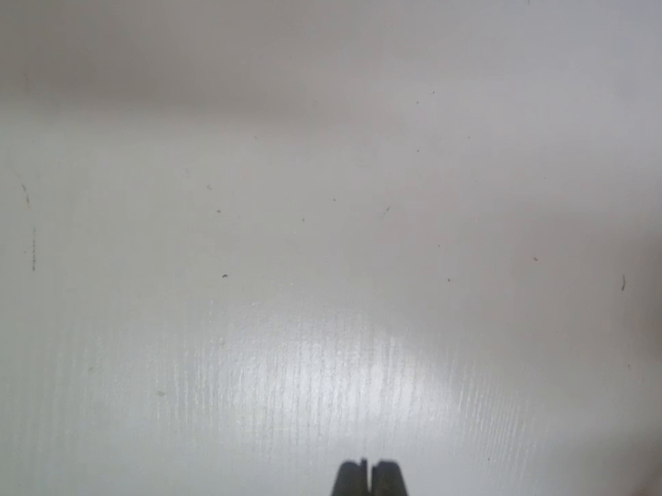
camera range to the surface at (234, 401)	21.1 cm
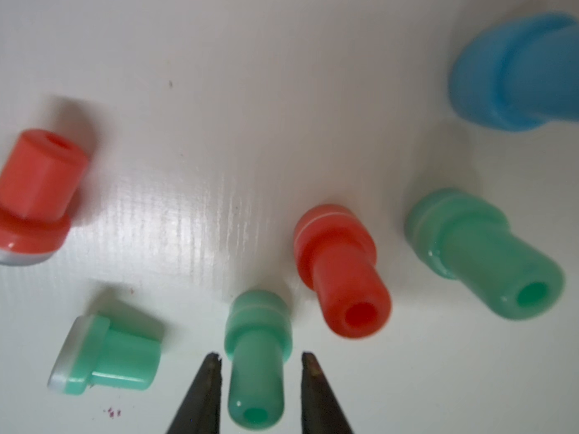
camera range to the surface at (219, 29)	7.7 cm
